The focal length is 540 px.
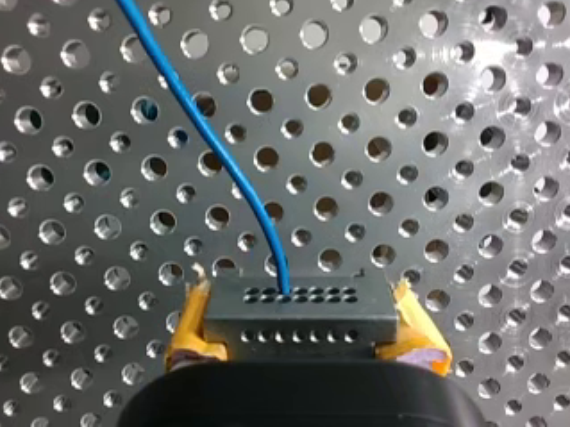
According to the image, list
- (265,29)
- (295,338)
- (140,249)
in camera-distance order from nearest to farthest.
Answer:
1. (295,338)
2. (265,29)
3. (140,249)

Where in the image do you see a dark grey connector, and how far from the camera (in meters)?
[301, 308], 0.115 meters

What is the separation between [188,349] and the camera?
11.2 centimetres

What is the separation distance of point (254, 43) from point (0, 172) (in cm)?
10.0

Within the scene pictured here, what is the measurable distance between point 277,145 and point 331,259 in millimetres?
49

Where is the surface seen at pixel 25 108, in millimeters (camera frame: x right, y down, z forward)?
(-89, -36, 188)

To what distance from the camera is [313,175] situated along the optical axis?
0.640 ft

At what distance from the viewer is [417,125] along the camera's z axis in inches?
7.52

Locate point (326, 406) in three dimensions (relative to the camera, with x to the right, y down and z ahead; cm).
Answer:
(0.6, 2.8, 7.6)

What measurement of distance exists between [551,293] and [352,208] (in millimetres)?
86

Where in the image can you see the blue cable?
(206,133)

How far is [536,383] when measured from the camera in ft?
0.728

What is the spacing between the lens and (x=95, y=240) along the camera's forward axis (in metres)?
0.199

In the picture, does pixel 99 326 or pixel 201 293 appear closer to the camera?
pixel 201 293

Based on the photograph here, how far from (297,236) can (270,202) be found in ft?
0.054

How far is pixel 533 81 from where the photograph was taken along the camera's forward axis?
0.188m

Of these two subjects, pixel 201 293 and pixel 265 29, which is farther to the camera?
pixel 265 29

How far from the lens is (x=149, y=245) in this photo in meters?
0.200

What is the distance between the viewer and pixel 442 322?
0.686 ft
